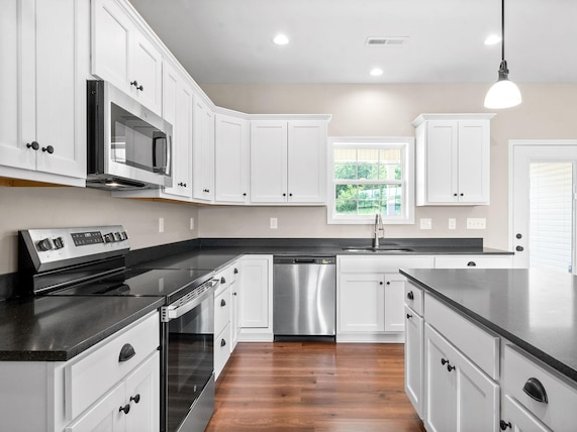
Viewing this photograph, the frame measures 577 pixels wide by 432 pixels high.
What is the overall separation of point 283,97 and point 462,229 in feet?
8.35

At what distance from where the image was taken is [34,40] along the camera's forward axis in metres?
1.23

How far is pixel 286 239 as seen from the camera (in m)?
4.02

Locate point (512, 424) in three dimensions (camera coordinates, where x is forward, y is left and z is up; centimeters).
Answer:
(106, -69, -64)

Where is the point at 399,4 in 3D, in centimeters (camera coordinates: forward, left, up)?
(247, -80, 152)

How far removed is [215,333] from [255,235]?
5.84 ft

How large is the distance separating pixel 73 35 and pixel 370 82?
3154mm

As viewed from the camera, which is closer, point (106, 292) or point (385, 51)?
point (106, 292)

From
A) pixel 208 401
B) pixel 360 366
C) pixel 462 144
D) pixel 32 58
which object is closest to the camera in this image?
pixel 32 58

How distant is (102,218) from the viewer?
7.24 feet

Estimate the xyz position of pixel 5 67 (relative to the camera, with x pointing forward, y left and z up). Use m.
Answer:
(1.12, 0.88, 0.47)

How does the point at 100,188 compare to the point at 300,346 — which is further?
the point at 300,346

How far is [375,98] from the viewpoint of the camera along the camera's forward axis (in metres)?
3.97

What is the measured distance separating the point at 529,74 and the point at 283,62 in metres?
2.65

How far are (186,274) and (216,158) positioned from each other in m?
1.73

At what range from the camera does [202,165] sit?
10.4ft

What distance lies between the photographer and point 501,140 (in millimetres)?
3915

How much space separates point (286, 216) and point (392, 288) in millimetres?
1405

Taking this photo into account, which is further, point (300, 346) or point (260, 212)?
point (260, 212)

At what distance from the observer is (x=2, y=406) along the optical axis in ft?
3.06

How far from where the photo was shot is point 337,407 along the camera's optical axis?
7.45 feet

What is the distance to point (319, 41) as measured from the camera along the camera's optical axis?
119 inches

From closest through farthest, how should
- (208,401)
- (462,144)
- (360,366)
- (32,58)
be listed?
1. (32,58)
2. (208,401)
3. (360,366)
4. (462,144)
